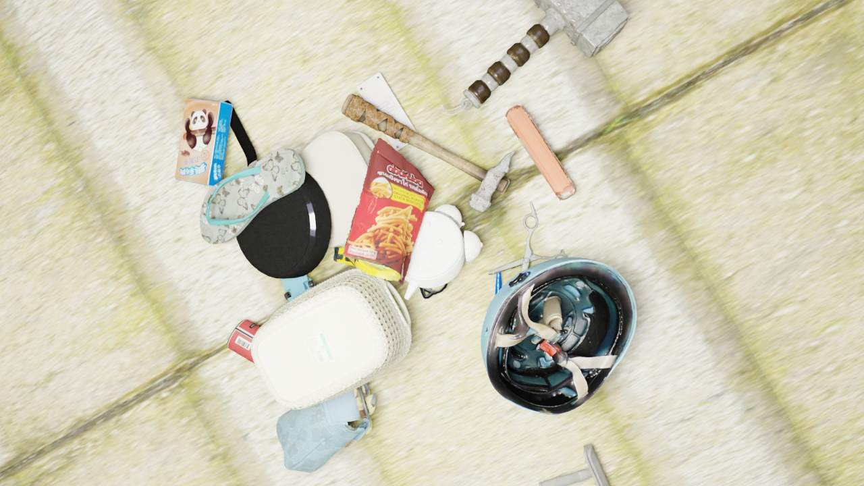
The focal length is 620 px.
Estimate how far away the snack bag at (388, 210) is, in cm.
100.3
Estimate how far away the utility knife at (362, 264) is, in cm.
112.2
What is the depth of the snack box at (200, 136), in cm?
112.2
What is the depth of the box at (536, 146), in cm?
106.2
